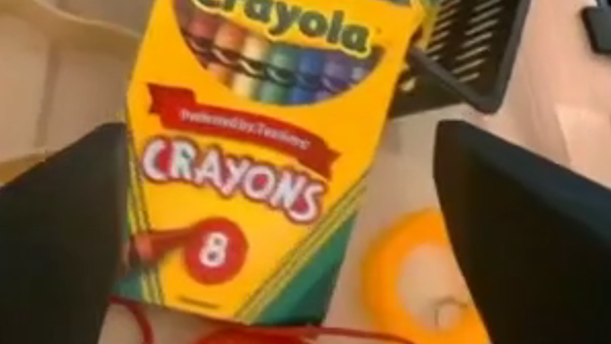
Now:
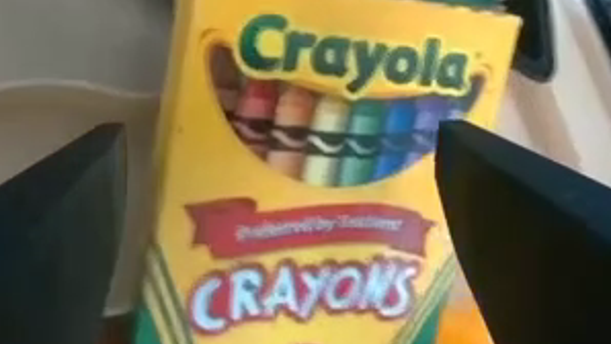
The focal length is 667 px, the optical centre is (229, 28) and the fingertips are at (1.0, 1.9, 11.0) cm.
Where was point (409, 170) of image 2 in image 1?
[318, 105]
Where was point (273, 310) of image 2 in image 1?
[202, 180]
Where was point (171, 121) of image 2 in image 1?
[146, 27]
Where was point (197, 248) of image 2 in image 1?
[152, 115]
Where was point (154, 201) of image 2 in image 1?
[129, 76]
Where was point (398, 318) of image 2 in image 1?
[304, 223]
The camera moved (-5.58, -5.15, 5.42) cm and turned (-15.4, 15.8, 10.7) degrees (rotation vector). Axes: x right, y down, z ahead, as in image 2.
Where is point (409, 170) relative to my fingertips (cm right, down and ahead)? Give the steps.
Match in image 1: (318, 105)
Lens distortion: small
Without the rotation = (318, 105) rotated by (15.4, -15.8, -10.7) degrees = (129, -76)
Shift in x = 129 − 409 = -280 px
Pixels from centre = 129 − 229 = -100 px
Depth = (focal length × move right − pixels from centre × move ahead) ÷ shift = (667 × (-5.58) − (-100) × 5.42) ÷ (-280) = (-3721.86 − (-542)) ÷ (-280) = -3179.86 ÷ (-280) = 11.4 cm
Right of the camera = (x − centre x) × depth ÷ focal length = (409 − 229) × 11.4 ÷ 667 = 3.1 cm
Down from the camera = (y − centre y) × depth ÷ focal length = (170 − 28) × 11.4 ÷ 667 = 2.4 cm
Offset = (right, down, depth) − fingertips = (3.1, 2.4, 11.4) − (1.0, 1.9, 11.0) = (2.1, 0.5, 0.4) cm
If I closed now, would that point be between the fingertips? maybe
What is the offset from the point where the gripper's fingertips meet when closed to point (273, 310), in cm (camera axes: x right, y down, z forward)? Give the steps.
Match in image 1: (202, 180)
Lens distortion: small
Without the rotation = (202, 180) rotated by (15.4, -15.8, -10.7) degrees = (27, 21)
Shift in y = 21 − 310 = -289 px
Pixels from centre = 21 − 28 = -7 px
Depth = (focal length × move down − pixels from centre × move ahead) ÷ shift = (667 × (-5.15) − (-7) × 5.42) ÷ (-289) = (-3435.05 − (-37.94)) ÷ (-289) = -3397.11 ÷ (-289) = 11.8 cm
Right of the camera = (x − centre x) × depth ÷ focal length = (273 − 229) × 11.8 ÷ 667 = 0.8 cm
Down from the camera = (y − centre y) × depth ÷ focal length = (310 − 28) × 11.8 ÷ 667 = 5.0 cm
Offset = (right, down, depth) − fingertips = (0.8, 5.0, 11.8) − (1.0, 1.9, 11.0) = (-0.2, 3.1, 0.8) cm
If I closed now, would that point be between the fingertips? no
